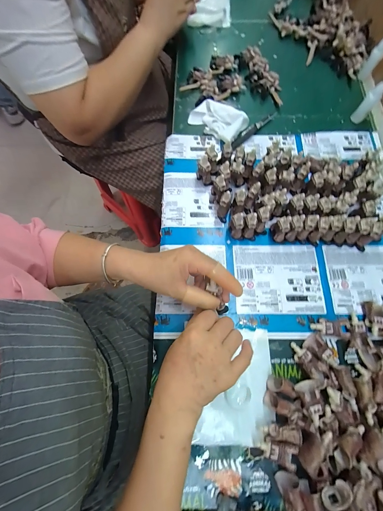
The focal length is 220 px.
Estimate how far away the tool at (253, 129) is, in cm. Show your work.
Edges: (231, 146), (276, 112)
True size parallel to the image plane ≈ 11.1 cm
Apparent size = √((276 - 231)² + (146 - 112)²) = 56 px
Distance from the camera = focal length × true size / apparent size = 220 × 11.1 / 56 = 43.6 cm
